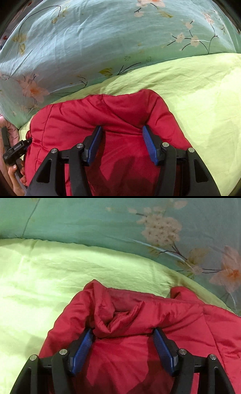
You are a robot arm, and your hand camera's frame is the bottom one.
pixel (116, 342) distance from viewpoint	0.108 metres
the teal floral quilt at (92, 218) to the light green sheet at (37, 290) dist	0.115 metres
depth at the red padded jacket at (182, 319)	0.109 metres
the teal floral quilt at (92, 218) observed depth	0.109 metres
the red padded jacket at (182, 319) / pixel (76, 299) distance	0.115 metres
